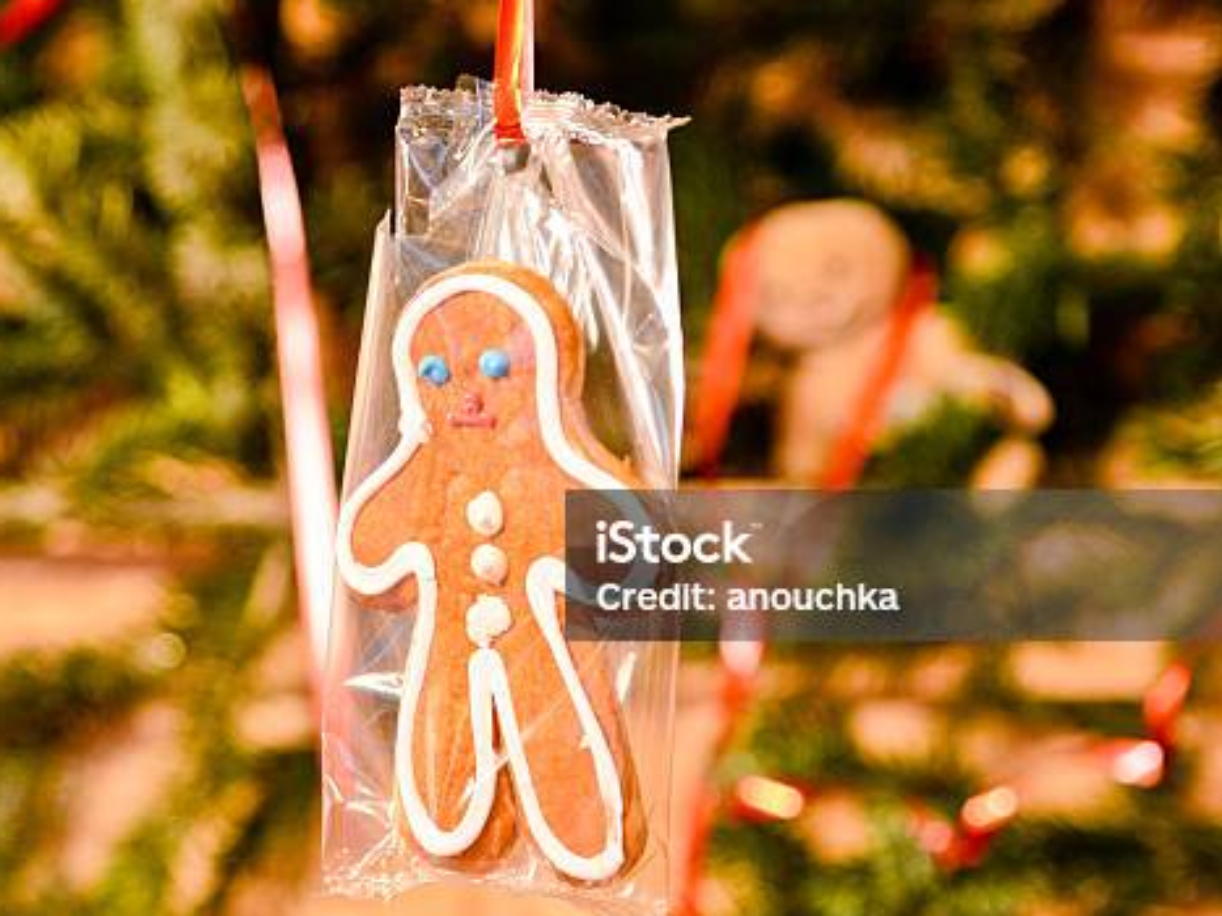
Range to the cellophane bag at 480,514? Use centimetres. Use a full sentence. The distance from the camera to the cellophane bag at 480,514 is 53.0 centimetres.
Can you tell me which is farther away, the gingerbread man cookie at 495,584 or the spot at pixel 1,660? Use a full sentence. Checking the gingerbread man cookie at 495,584 against the spot at pixel 1,660, the farther from the camera turns out to be the spot at pixel 1,660.
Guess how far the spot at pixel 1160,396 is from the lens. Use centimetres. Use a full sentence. The spot at pixel 1160,396 lies at roughly 65.8 centimetres from the camera.
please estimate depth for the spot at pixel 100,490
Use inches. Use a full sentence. From the viewpoint of this photo, the spot at pixel 100,490 is 26.8 inches away.
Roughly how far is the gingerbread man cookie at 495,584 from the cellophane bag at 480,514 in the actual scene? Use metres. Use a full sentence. The 3D distance between the gingerbread man cookie at 495,584 and the cellophane bag at 480,514 comes to 0.015 metres.
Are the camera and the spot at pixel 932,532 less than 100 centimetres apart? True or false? true
